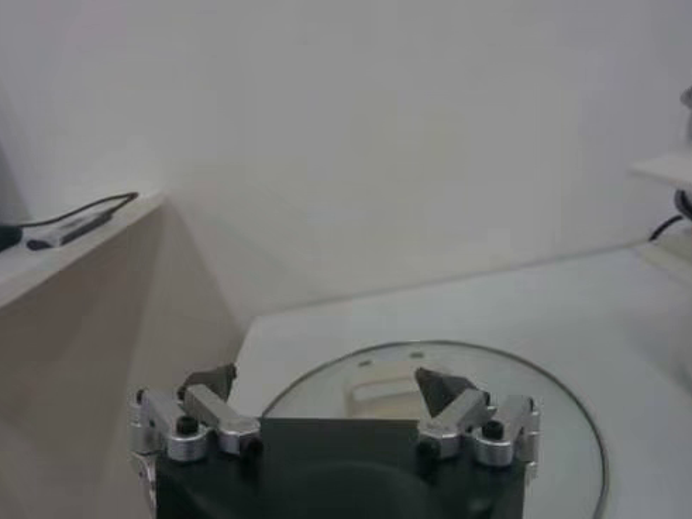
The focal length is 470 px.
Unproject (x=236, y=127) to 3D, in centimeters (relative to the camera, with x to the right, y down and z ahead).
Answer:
(-14.0, -16.7, 58.0)

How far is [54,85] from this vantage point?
1.845ft

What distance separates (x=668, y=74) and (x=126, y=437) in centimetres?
90.6

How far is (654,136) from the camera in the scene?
1.894 feet

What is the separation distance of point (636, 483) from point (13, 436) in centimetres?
87.9

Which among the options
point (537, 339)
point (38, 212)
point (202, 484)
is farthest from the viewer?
point (38, 212)

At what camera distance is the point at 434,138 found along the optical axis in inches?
22.96

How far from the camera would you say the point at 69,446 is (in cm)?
74.3

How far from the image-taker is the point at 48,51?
0.549 m

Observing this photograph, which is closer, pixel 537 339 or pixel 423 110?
pixel 537 339

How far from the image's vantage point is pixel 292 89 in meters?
0.564

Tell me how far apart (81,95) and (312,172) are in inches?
12.31

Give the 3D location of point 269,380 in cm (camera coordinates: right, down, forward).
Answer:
(-8.4, 13.2, 50.4)

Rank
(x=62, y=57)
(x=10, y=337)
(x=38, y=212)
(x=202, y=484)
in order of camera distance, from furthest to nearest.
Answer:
(x=10, y=337), (x=38, y=212), (x=62, y=57), (x=202, y=484)

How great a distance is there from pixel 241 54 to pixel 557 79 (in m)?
0.373

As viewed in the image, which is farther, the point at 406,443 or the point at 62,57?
the point at 62,57

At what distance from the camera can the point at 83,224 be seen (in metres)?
0.419

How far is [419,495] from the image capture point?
0.128 meters

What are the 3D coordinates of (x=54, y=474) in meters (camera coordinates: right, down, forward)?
(-0.508, 0.374, 0.762)

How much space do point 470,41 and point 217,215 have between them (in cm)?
37.6

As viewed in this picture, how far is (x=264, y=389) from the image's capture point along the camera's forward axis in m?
0.489

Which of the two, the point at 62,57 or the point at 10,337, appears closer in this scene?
the point at 62,57

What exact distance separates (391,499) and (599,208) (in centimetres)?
58.7
